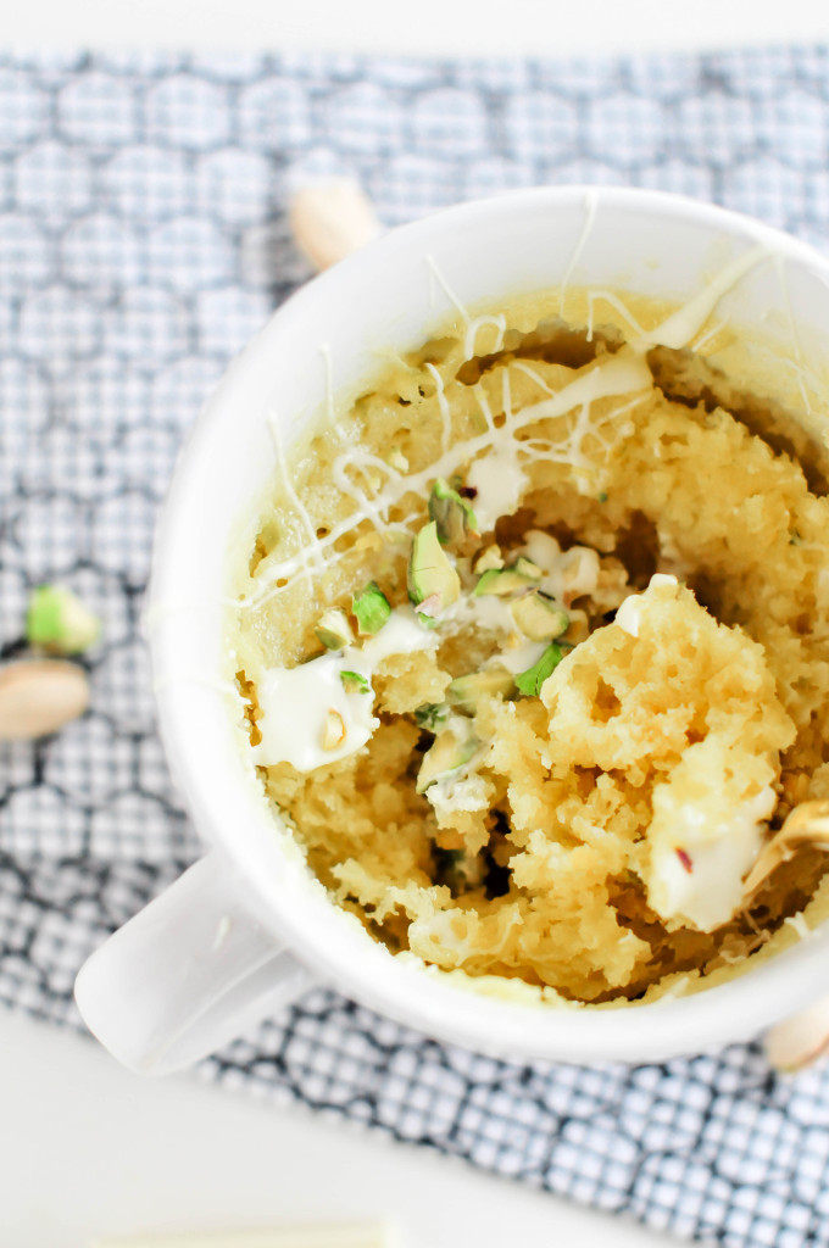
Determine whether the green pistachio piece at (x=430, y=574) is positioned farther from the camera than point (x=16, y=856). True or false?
False
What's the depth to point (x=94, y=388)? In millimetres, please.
Approx. 290 mm
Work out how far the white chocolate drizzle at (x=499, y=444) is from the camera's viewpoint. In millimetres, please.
Approx. 210 mm
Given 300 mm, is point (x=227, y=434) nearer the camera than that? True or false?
True
